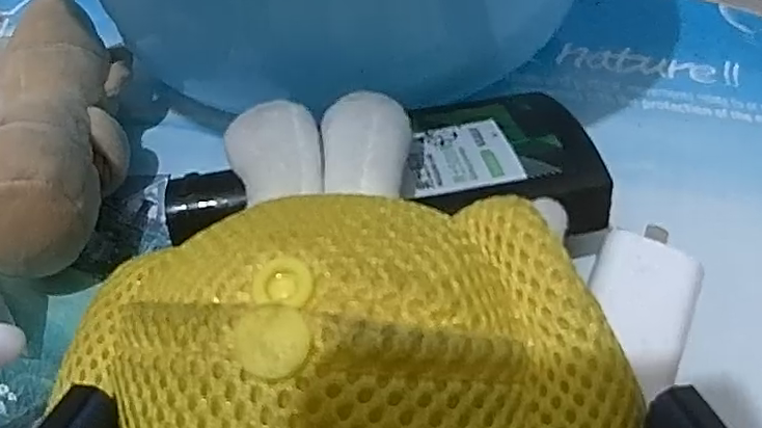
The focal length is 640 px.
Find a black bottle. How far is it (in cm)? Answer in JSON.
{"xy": [494, 158], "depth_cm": 16.9}
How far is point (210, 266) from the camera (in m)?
0.109
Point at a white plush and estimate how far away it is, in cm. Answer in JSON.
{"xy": [318, 148], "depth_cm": 15.2}
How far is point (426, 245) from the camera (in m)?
0.111
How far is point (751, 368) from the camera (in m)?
0.156
